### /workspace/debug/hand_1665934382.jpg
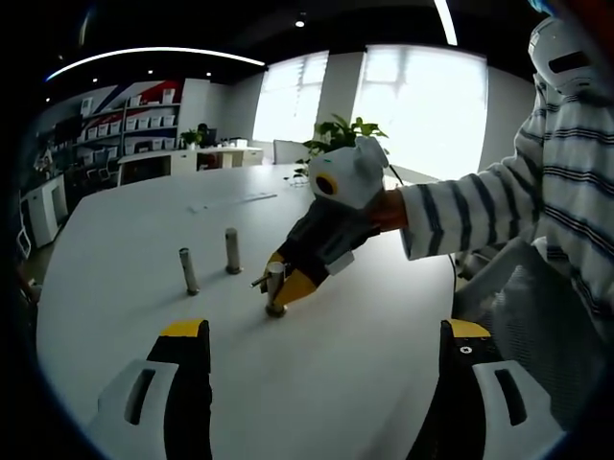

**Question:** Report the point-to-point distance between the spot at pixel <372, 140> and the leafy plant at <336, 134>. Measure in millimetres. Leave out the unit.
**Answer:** 815

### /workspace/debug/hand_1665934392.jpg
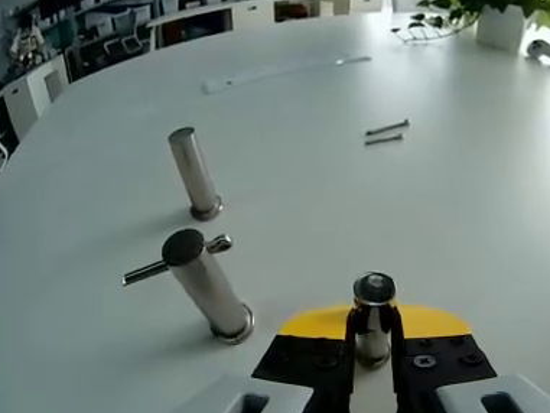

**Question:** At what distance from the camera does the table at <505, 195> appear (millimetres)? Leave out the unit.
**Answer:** 187

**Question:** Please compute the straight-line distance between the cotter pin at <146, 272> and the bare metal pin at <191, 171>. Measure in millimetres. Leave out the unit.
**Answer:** 97

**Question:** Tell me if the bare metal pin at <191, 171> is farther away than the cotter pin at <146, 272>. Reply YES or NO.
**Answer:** YES

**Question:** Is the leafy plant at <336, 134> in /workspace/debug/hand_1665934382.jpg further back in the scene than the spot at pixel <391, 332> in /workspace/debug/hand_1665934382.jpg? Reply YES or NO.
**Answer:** YES

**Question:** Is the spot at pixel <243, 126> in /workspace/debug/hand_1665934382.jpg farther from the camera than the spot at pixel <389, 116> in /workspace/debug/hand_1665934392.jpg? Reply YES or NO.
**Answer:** YES

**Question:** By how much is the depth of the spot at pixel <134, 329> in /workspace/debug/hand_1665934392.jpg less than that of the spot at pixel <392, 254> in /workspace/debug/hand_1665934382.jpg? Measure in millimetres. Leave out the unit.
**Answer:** 249

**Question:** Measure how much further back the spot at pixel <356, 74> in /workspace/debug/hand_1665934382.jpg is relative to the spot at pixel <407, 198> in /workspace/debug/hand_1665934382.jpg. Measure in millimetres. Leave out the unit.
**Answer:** 1980

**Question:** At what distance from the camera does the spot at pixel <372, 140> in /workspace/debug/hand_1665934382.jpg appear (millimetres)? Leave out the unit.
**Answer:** 181

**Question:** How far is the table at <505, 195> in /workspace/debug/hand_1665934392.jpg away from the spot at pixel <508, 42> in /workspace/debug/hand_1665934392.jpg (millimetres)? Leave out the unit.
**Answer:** 645

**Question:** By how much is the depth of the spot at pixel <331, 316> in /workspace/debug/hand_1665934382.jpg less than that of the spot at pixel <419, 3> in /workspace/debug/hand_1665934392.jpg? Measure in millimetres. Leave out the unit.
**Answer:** 390

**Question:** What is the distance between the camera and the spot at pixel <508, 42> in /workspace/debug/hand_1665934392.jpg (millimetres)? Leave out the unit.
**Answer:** 512

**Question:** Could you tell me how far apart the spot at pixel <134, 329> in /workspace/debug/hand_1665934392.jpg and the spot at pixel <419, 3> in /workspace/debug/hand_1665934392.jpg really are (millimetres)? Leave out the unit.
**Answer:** 899

